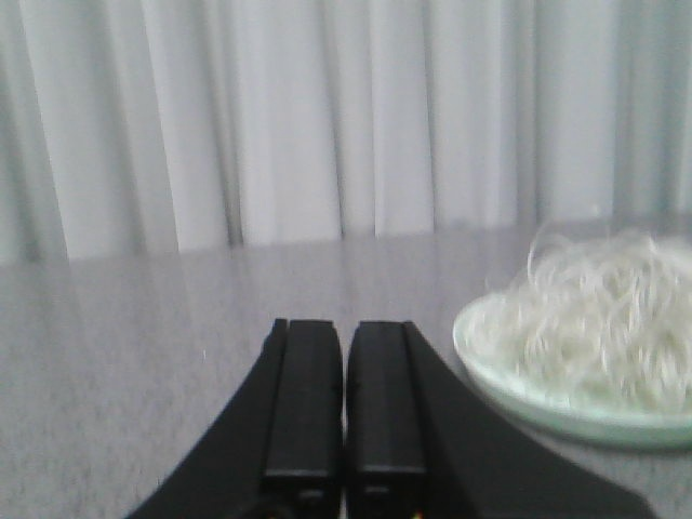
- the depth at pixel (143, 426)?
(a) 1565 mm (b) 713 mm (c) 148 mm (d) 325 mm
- (d) 325 mm
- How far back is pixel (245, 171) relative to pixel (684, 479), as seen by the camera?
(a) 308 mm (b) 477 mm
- (b) 477 mm
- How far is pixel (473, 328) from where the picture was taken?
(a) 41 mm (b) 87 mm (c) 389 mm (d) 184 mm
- (c) 389 mm
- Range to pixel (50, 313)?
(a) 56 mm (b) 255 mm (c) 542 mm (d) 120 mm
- (c) 542 mm
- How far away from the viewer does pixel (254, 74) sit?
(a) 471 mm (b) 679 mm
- (b) 679 mm
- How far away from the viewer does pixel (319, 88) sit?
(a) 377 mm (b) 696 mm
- (b) 696 mm
